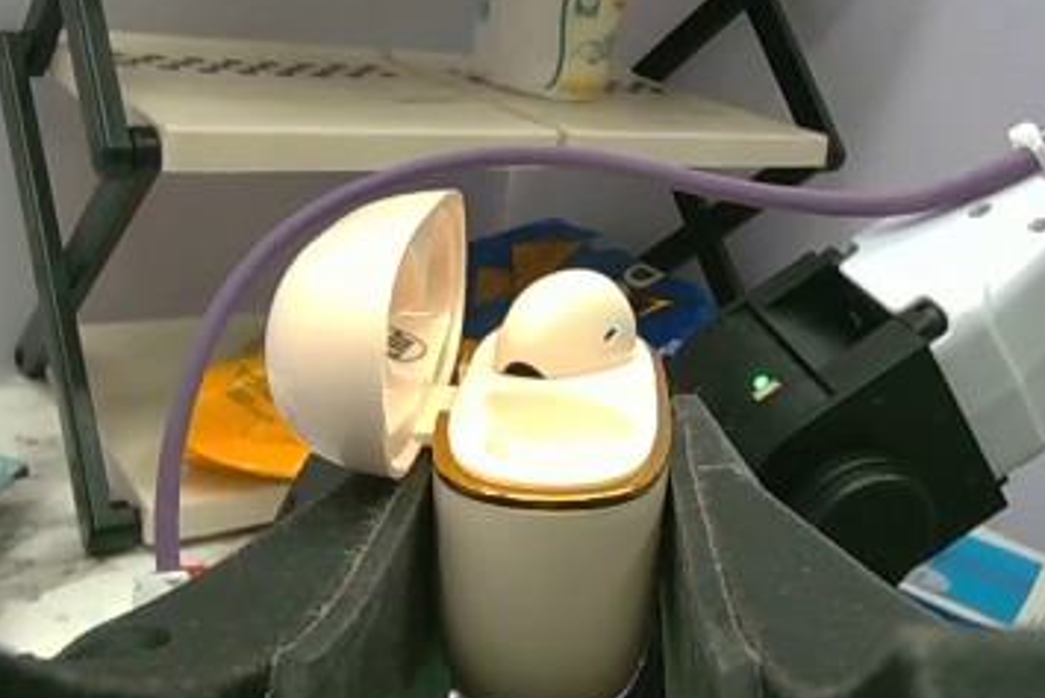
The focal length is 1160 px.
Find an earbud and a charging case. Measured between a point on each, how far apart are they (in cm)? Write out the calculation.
Earbud: pixel (566, 325), depth: about 12.6 cm
Charging case: pixel (548, 463), depth: about 10.4 cm
Difference in the image plane: about 1.2 cm
Depth difference = 12.6 - 10.4 = 2.2 cm
Straight-line distance = sqrt(difference in the image plane^2 + depth difference^2) = sqrt(1.2^2 + 2.2^2) = 2.5 cm
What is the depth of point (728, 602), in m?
0.082
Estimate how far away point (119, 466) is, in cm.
63.9
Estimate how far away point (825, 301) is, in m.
0.313
